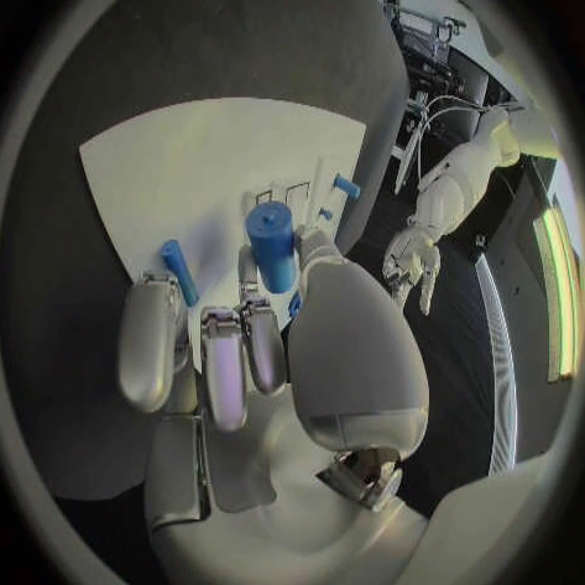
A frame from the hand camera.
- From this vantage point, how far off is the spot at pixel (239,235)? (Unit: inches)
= 6.0
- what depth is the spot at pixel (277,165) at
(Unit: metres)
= 0.145
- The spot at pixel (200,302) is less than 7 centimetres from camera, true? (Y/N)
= N
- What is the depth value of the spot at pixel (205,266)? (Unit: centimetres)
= 13.7
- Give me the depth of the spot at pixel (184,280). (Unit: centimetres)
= 10.8
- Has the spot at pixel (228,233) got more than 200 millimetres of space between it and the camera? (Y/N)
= N
